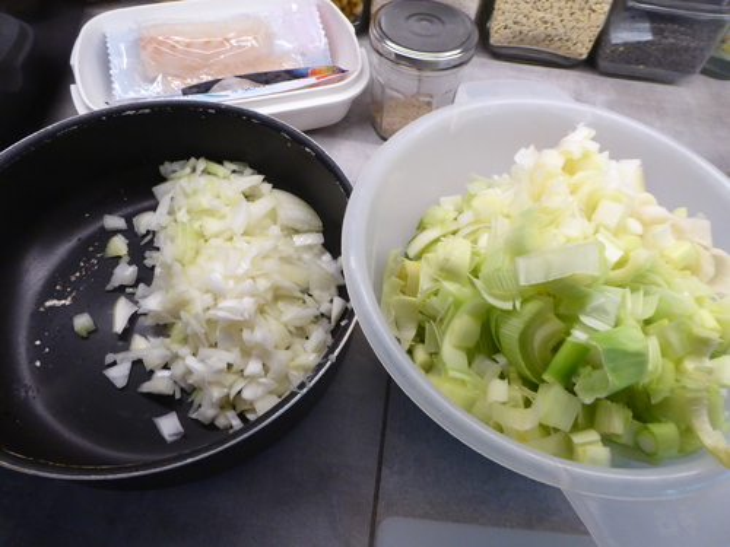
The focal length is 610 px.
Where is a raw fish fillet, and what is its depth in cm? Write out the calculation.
Location: (209, 51)
Endpoints: (140, 53), (295, 57)
Size in pixels = sqrt((295 - 140)^2 + (57 - 53)^2) = 155 px
True size ≈ 12.6 cm
Depth = focal length * true size / size in pixels = 610 * 12.6 / 155 = 49.6 cm
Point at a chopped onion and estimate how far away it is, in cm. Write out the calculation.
Location: (228, 292)
Endpoints: (228, 164), (231, 426)
Size in pixels = sqrt((231 - 228)^2 + (426 - 164)^2) = 262 px
True size ≈ 17.3 cm
Depth = focal length * true size / size in pixels = 610 * 17.3 / 262 = 40.3 cm
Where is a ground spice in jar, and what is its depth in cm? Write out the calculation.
Location: (399, 113)
Endpoints: (374, 123), (432, 98)
Size in pixels = sqrt((432 - 374)^2 + (123 - 98)^2) = 63 px
True size ≈ 5.2 cm
Depth = focal length * true size / size in pixels = 610 * 5.2 / 63 = 50.3 cm
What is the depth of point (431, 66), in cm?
44.6
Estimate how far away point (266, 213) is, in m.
0.437
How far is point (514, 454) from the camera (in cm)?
30.0
